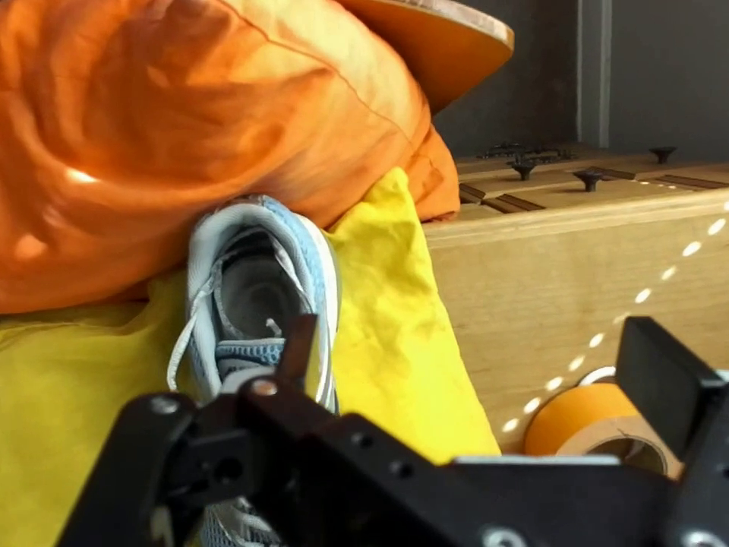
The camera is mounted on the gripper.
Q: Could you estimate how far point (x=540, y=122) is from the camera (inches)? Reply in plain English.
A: The range from the camera to point (x=540, y=122) is 47.1 inches.
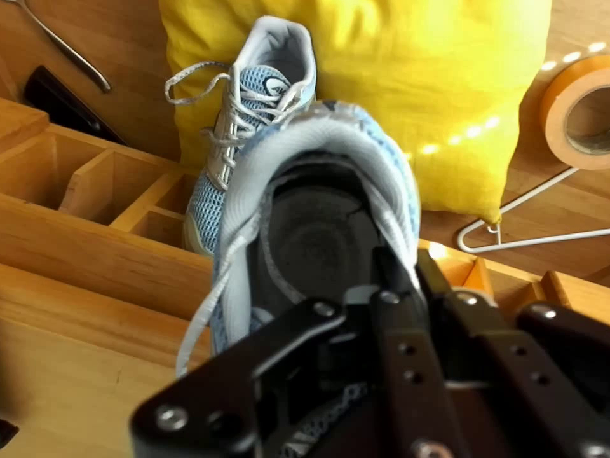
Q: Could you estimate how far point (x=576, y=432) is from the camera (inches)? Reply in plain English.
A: The range from the camera to point (x=576, y=432) is 2.8 inches.
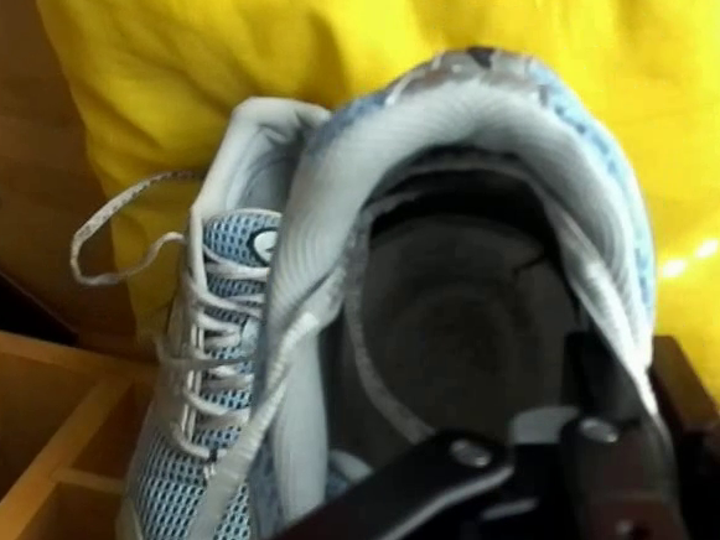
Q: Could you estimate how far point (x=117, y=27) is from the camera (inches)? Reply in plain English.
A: The range from the camera to point (x=117, y=27) is 18.7 inches.
